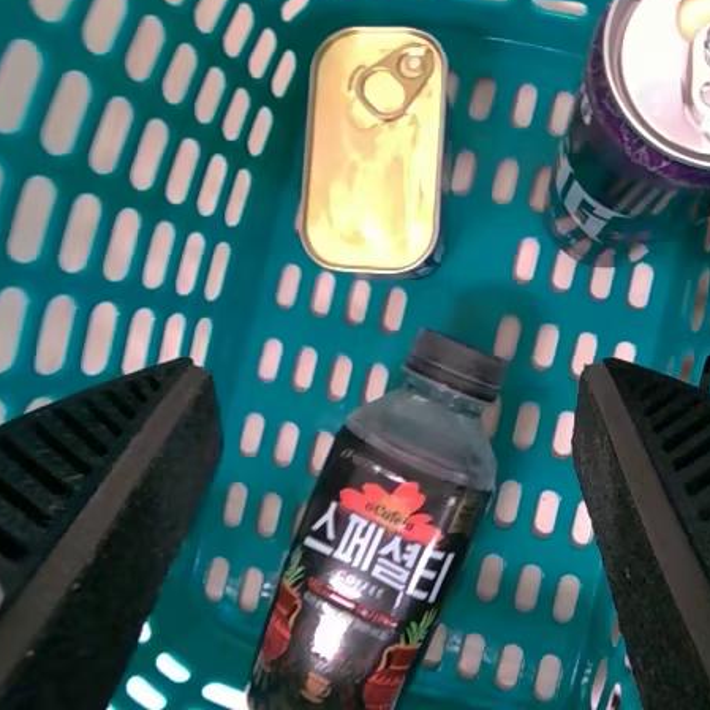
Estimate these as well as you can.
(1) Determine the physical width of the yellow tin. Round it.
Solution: about 6 cm
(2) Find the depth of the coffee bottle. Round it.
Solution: about 22 cm
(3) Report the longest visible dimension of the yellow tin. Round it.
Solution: about 10 cm
